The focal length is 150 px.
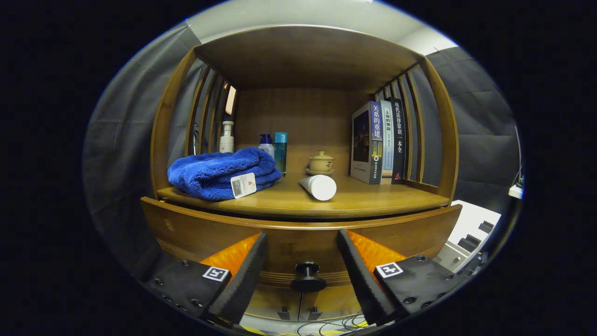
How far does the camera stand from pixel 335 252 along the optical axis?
144mm

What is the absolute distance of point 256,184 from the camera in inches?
9.95

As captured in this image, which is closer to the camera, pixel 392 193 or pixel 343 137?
pixel 392 193

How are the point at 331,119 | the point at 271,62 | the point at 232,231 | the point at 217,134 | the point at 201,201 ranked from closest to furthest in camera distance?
the point at 232,231, the point at 201,201, the point at 271,62, the point at 217,134, the point at 331,119

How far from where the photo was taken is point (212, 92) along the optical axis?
0.324 meters

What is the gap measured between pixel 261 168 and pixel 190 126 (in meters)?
0.219

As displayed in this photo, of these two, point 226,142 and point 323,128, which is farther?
point 323,128

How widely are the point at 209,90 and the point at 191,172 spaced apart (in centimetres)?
32.6

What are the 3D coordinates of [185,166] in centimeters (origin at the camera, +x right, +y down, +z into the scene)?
(-16.5, -1.2, 17.0)

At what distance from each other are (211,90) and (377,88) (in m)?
0.567

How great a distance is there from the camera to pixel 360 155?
1.431 feet

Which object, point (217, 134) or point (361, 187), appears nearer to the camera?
point (361, 187)

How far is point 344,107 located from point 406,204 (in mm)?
480

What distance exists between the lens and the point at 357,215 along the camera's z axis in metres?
0.184

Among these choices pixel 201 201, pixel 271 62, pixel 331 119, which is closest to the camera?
pixel 201 201

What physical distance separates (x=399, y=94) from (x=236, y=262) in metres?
0.563

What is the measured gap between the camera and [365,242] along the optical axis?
0.374ft

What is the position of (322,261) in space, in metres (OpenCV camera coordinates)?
(0.022, 0.113, 0.145)

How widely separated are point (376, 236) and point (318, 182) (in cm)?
12.0

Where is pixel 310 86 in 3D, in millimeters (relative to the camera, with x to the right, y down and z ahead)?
(31, -382, 487)

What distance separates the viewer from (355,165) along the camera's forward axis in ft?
1.540

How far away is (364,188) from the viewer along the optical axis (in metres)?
0.312

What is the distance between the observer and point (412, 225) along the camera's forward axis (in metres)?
0.145
